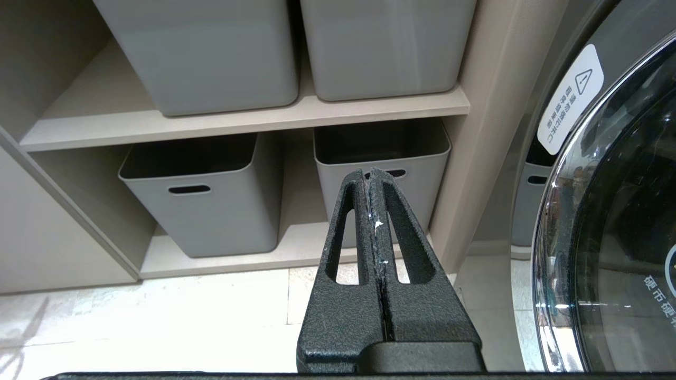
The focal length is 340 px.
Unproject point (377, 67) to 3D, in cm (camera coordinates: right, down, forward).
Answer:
(5.9, -17.9, 50.7)

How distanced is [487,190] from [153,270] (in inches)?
30.30

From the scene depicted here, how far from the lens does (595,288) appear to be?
0.346 metres

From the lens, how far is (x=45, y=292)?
2.745ft

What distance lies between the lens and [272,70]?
0.501 m

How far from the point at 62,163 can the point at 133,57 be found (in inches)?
11.23

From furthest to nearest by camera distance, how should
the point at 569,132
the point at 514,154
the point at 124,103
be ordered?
the point at 124,103, the point at 514,154, the point at 569,132

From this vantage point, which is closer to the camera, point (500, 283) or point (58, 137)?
point (500, 283)

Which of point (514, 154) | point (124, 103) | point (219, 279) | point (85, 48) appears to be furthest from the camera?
point (219, 279)

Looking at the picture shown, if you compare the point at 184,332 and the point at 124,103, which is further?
the point at 184,332

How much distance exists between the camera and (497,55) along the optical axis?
437 mm

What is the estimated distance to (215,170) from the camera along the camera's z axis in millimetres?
855

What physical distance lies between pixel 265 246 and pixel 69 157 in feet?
1.386

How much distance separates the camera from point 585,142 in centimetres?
30.0

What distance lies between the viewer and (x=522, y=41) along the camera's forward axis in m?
0.409

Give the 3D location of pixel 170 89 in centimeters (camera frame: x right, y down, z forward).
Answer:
(-25.1, -14.7, 51.1)

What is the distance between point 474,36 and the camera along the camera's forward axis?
1.614ft

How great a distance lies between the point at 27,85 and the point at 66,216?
0.233 m

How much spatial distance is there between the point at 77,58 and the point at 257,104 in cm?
42.7

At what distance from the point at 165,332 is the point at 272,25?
68.6cm

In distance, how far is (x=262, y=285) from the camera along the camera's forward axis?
82.8 centimetres

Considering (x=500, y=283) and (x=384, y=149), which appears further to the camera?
(x=384, y=149)

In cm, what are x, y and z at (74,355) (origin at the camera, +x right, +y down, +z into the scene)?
(-56.8, 36.4, 73.1)
